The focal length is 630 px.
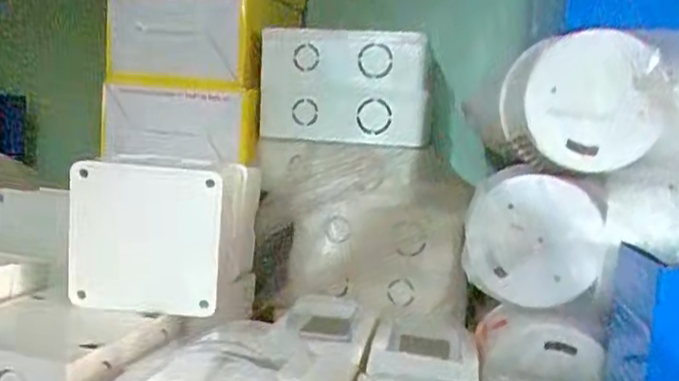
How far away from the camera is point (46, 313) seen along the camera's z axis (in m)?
0.42

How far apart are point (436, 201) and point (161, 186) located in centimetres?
25.2

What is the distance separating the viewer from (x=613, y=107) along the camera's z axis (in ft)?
1.42

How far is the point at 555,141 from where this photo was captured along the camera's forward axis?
0.43 meters

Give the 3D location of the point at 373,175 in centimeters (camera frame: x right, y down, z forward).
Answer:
(3.1, -1.4, 59.3)

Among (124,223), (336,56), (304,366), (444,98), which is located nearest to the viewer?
(304,366)

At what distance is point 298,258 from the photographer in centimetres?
59.5

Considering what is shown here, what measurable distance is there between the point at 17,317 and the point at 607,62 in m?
0.42

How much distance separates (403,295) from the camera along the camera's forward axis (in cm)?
57.9

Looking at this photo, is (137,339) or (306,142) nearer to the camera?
(137,339)

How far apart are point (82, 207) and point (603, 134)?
0.38 m

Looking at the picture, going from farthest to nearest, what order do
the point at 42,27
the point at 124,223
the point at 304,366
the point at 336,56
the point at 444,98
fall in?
1. the point at 444,98
2. the point at 336,56
3. the point at 42,27
4. the point at 124,223
5. the point at 304,366

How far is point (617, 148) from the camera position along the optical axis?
436 mm

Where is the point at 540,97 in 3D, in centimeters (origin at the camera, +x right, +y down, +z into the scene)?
(13.6, -6.3, 43.1)

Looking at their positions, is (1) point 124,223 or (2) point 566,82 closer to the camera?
(2) point 566,82

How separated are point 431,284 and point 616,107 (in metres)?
0.23

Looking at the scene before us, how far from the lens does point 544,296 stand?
0.45 metres

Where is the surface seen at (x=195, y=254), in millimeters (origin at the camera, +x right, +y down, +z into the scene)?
(-116, 52, 511)

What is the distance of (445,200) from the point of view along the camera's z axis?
0.57m

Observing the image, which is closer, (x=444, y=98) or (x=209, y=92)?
(x=209, y=92)

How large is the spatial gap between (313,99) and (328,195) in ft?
0.32

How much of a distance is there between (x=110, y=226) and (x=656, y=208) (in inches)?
15.30

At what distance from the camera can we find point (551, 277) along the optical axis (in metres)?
0.45
